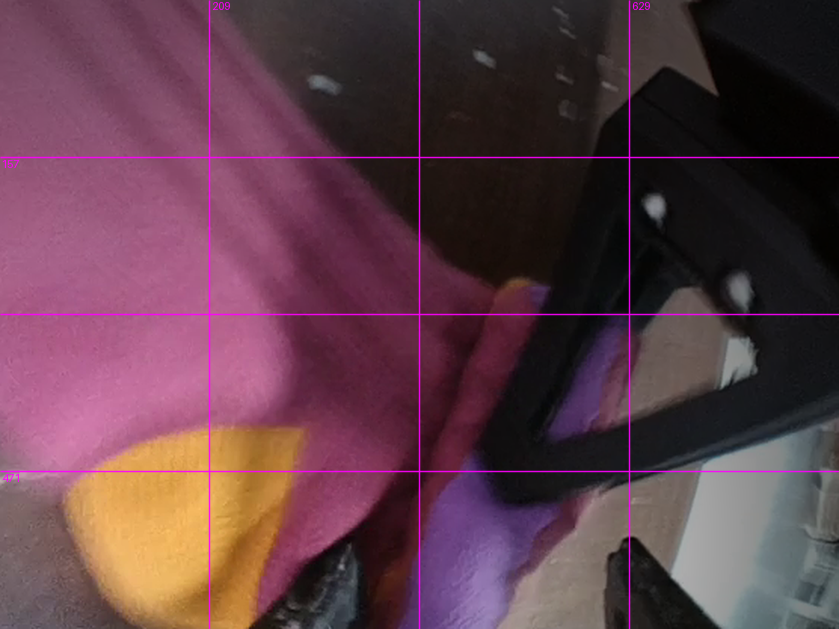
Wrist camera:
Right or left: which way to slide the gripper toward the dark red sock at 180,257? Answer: Left.
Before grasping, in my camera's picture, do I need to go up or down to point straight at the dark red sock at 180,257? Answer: Up.
